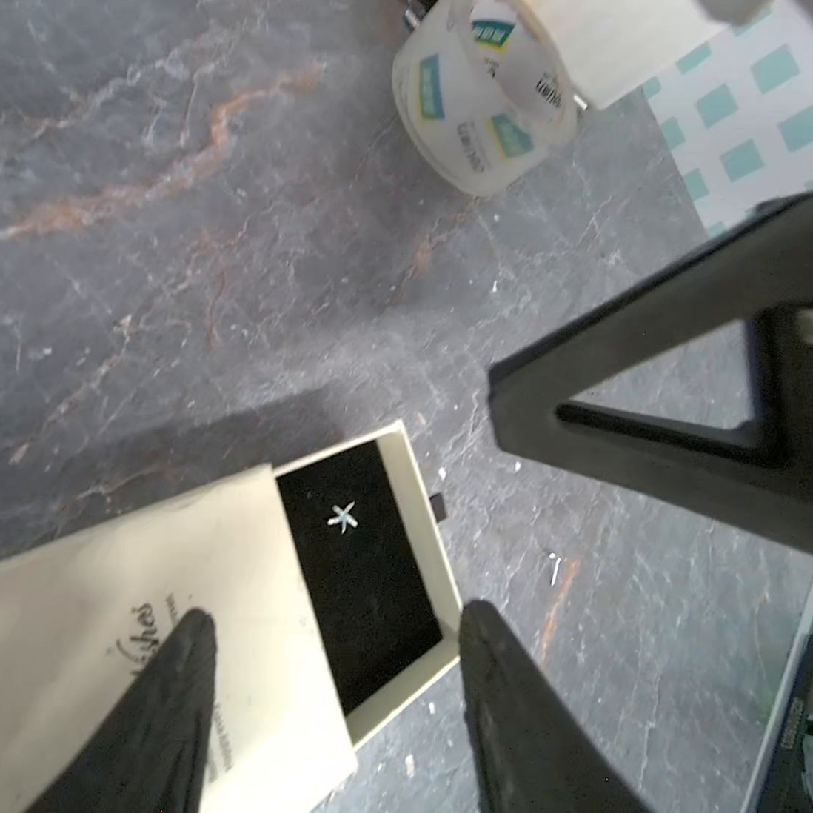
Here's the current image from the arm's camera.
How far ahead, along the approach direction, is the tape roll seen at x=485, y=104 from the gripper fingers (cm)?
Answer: around 21.9 centimeters
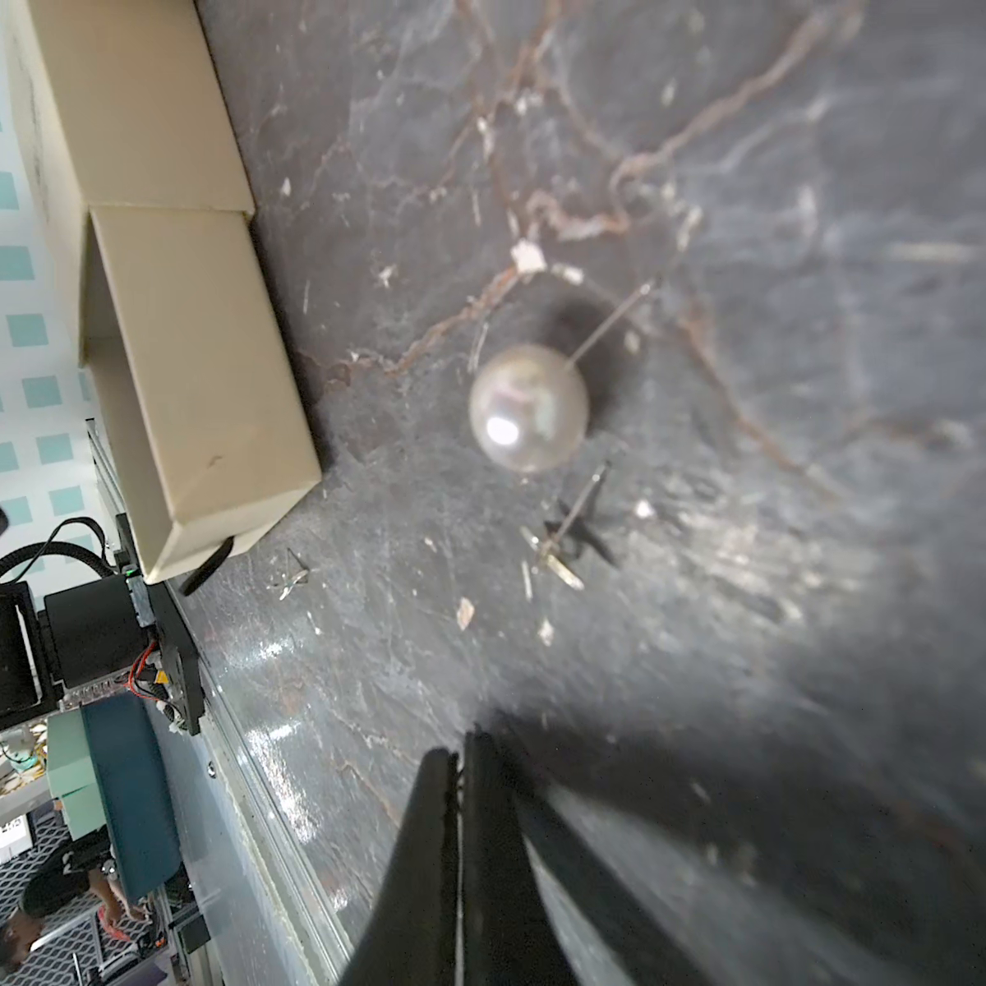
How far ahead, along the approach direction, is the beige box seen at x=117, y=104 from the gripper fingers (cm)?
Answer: around 7.5 centimeters
